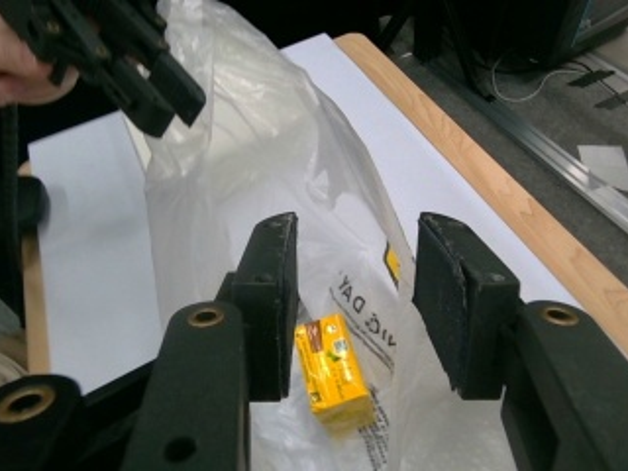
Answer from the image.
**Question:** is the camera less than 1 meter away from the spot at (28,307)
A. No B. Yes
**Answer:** B.

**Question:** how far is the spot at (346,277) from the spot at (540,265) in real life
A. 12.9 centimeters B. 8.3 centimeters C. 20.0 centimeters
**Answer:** C.

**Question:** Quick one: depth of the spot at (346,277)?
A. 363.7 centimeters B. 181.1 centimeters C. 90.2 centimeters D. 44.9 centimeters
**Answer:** D.

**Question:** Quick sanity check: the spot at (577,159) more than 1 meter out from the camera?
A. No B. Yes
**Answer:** B.

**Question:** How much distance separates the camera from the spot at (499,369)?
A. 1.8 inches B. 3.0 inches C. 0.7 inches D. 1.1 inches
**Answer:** B.

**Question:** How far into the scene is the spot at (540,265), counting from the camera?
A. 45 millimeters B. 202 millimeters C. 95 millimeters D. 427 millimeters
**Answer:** D.

